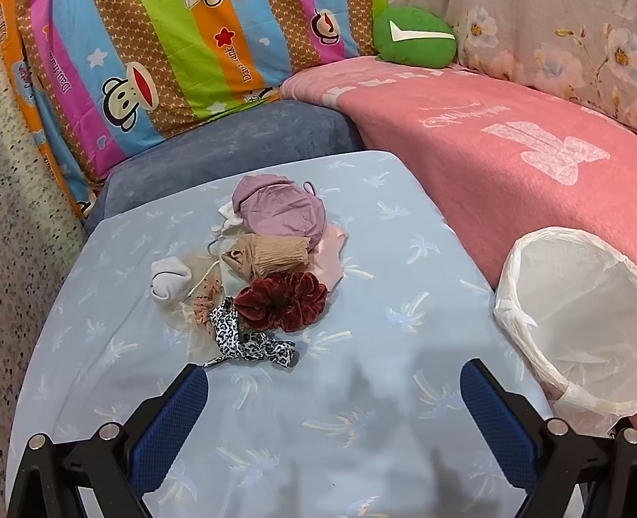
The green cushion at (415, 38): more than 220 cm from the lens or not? no
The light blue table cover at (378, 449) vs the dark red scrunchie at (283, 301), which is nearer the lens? the light blue table cover
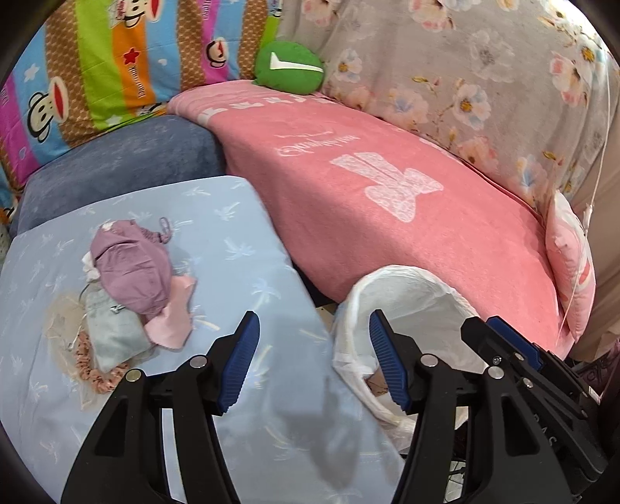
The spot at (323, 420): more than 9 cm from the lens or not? yes
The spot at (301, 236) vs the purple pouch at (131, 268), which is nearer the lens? the purple pouch at (131, 268)
